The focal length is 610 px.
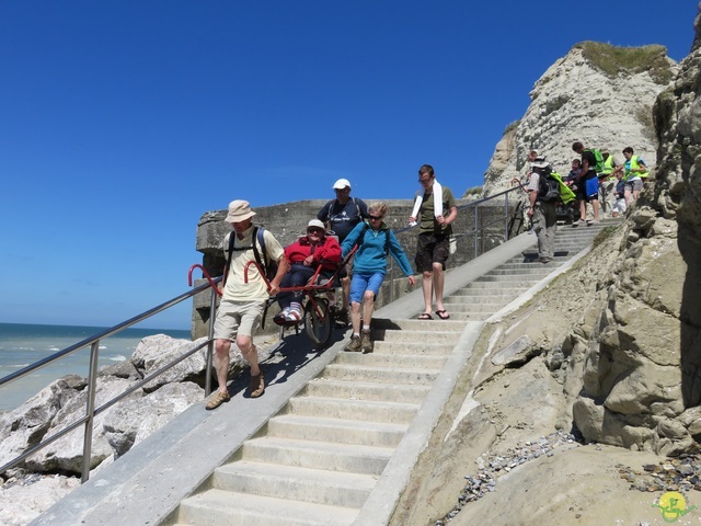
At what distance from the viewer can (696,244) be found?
122 inches

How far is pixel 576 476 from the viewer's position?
2811mm

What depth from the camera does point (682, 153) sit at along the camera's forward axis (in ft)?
10.3

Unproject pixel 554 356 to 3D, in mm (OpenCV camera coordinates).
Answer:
(1437, 659, 4309)

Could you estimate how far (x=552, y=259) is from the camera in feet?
29.6

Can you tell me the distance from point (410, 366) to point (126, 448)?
9.53 ft

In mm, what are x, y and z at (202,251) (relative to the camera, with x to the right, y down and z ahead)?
(-2770, -215, 11430)

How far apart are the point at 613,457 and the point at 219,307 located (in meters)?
3.36

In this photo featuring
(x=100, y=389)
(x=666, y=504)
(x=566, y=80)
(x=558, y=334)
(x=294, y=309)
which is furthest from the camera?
(x=566, y=80)

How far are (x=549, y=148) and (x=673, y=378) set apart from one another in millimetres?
20469

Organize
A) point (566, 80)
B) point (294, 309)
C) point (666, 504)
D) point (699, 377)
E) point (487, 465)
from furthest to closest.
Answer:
point (566, 80) > point (294, 309) > point (487, 465) > point (699, 377) > point (666, 504)

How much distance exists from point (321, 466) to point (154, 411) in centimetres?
266

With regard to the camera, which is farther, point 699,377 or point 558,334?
point 558,334

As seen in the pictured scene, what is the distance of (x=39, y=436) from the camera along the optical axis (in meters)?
7.77

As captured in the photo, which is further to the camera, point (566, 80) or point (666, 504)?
point (566, 80)

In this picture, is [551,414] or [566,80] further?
[566,80]

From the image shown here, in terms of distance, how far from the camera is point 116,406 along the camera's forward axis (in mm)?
7137

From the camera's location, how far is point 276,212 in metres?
11.3

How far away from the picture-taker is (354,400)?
16.8ft

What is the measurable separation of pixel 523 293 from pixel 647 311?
4266 mm

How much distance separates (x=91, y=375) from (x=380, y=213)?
3.02 m

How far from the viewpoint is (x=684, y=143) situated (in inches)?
123

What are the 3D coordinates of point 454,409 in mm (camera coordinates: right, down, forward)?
(751, 1061, 4441)
